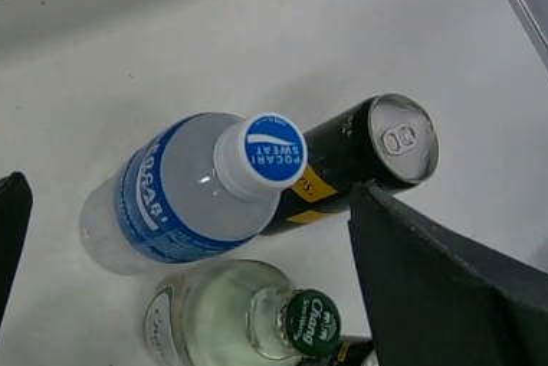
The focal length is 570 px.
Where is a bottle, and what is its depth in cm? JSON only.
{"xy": [200, 188], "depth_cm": 23.0}
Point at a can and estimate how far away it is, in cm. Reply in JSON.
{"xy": [381, 143], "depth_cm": 30.5}
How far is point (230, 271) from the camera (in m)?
0.283
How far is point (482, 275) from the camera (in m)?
0.085
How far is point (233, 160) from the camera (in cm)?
20.5
